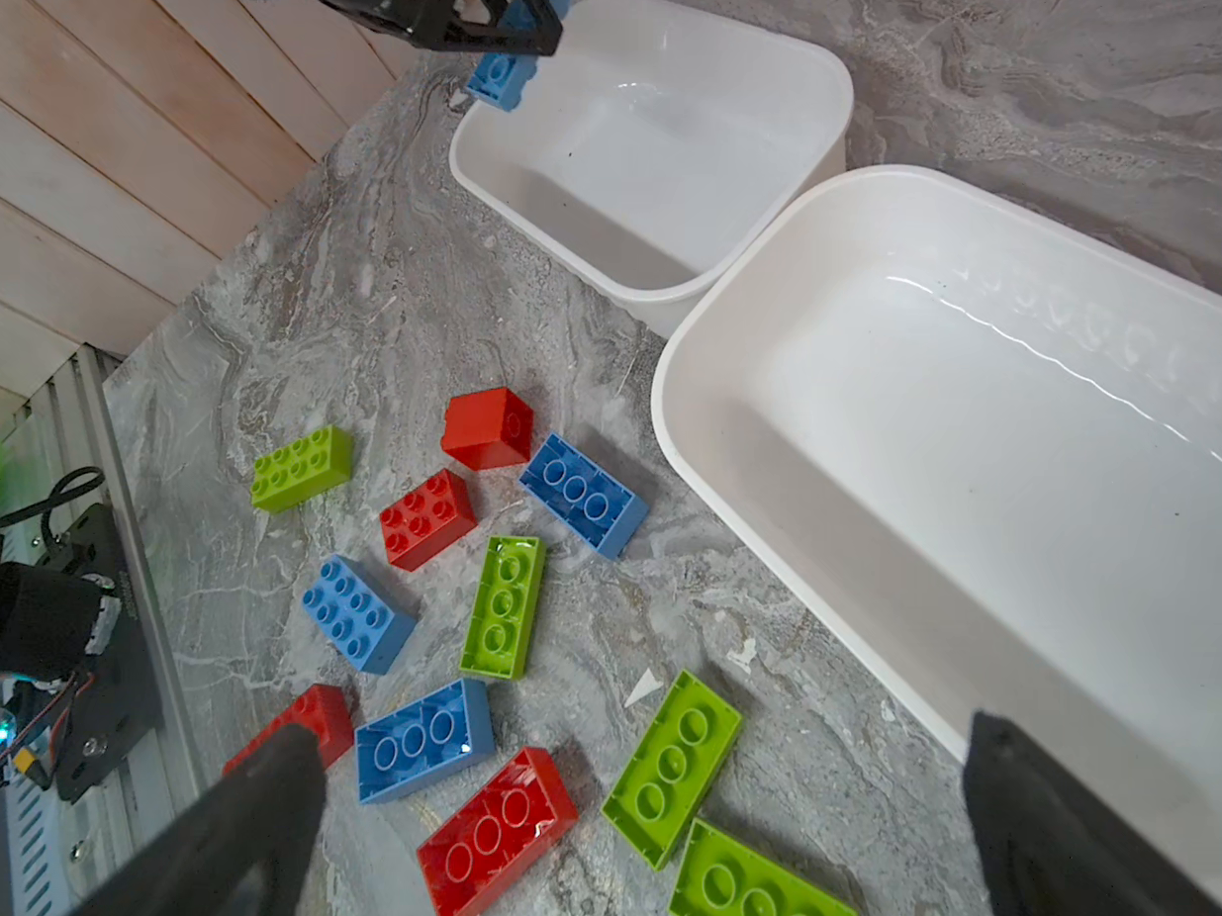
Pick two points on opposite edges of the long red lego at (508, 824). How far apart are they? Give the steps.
Real size: about 7.2 cm
Opposite edges: (431, 898), (560, 775)
Apparent size = sqrt((560 - 431)^2 + (898 - 775)^2) = 178 px
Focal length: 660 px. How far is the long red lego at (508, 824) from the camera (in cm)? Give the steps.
Distance = focal length * real size / apparent size = 660 * 7.2 / 178 = 26.7 cm
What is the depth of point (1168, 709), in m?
0.23
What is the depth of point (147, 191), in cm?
59.6
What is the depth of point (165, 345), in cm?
60.2
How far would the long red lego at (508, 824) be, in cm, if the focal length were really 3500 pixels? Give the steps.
Distance = focal length * real size / apparent size = 3500 * 7.2 / 178 = 141.6 cm
